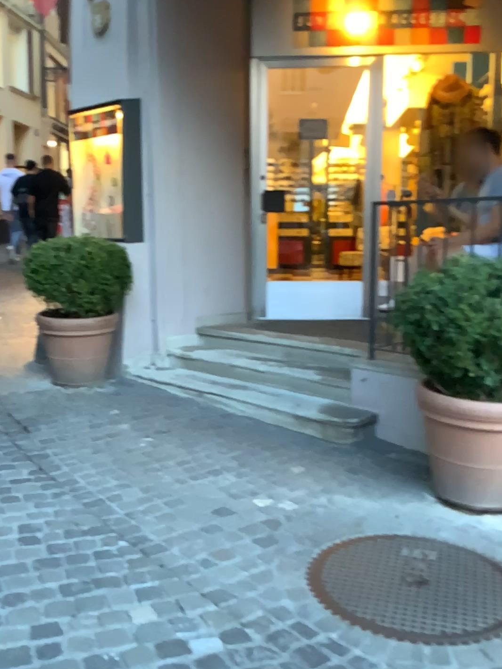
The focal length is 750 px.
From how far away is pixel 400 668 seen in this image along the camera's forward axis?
205cm

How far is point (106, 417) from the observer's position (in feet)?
14.1

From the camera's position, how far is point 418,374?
3.21 meters

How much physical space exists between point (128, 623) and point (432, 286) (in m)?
1.68

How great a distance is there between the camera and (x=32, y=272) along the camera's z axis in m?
4.78

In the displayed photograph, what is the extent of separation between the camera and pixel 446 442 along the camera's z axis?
3.09 meters

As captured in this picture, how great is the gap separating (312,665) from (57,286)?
10.8ft

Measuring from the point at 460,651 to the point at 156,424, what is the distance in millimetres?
2375

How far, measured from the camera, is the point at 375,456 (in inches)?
148

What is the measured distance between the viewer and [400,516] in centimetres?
306

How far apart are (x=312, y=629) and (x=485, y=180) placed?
336 centimetres

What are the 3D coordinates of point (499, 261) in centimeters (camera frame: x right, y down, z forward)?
(102, -30, 307)

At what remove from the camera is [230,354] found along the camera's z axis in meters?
4.95

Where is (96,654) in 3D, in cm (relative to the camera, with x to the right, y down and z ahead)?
(-42, 88, 205)

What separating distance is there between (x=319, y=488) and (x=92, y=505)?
990 mm

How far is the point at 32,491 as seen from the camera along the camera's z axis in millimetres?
3178

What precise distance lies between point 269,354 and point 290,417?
646 mm

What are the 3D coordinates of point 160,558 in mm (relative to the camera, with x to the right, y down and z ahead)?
(-320, 789, 2625)
